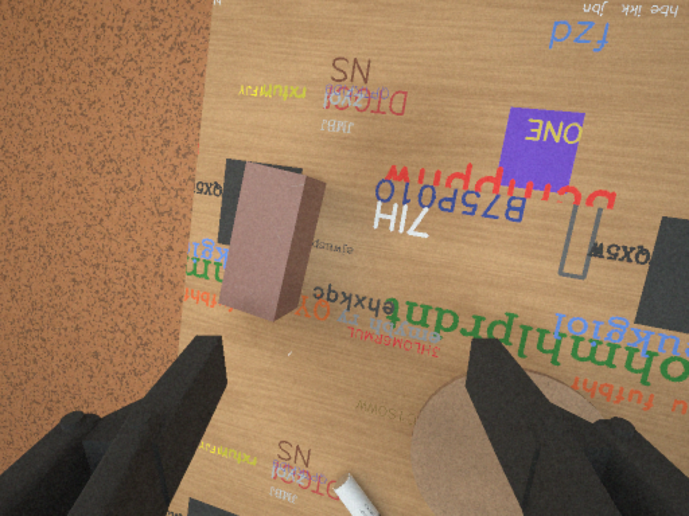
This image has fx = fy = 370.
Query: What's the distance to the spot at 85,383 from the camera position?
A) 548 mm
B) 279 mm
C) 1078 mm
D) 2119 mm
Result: C
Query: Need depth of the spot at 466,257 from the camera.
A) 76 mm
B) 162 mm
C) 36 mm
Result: B
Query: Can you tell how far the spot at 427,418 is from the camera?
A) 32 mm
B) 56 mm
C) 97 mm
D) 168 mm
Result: D
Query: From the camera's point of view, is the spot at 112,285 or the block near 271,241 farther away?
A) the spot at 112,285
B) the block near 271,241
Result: A
